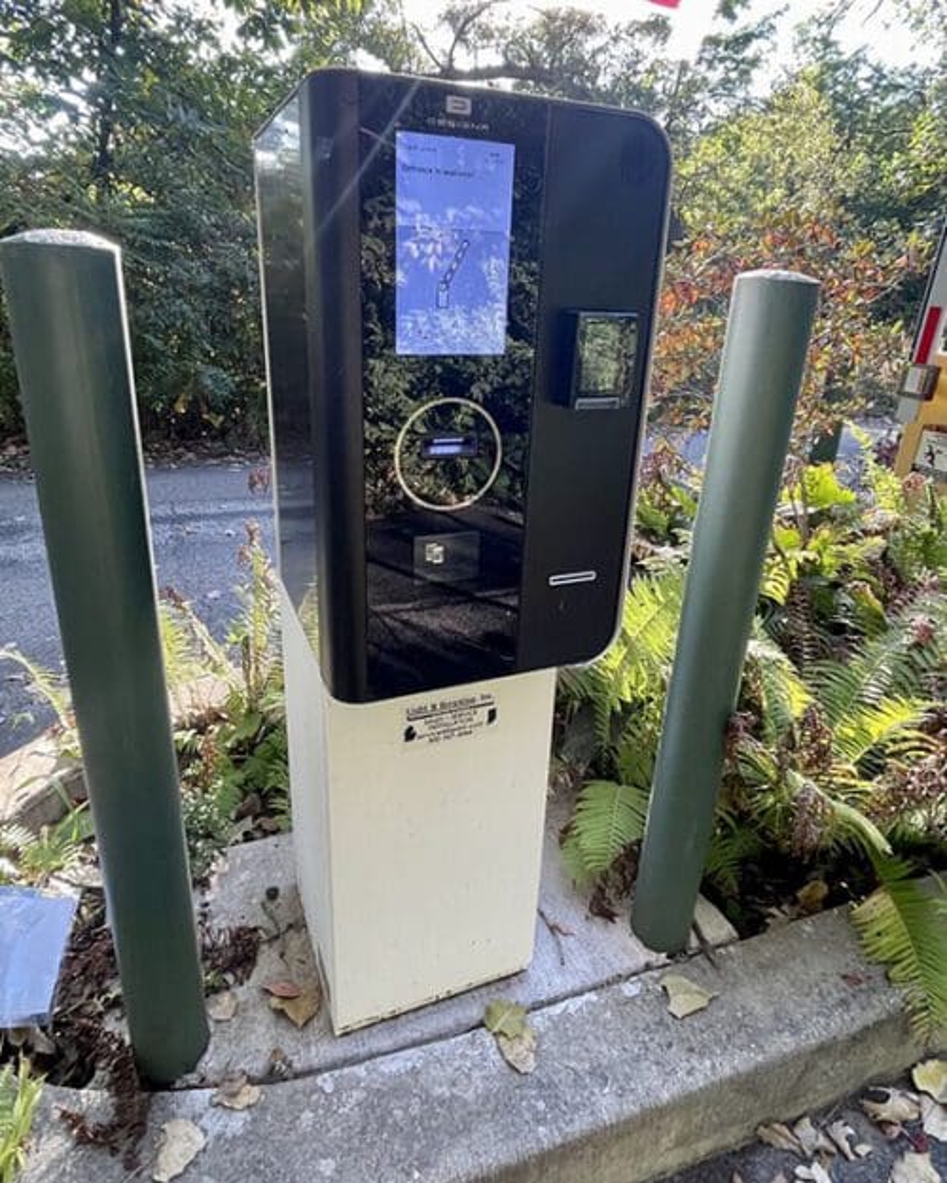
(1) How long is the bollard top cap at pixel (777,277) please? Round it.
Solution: 0.1 m
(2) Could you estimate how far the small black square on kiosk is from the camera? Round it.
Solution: 1.2 m
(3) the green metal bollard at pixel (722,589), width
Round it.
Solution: 0.1 m
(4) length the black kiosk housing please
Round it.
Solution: 0.7 m
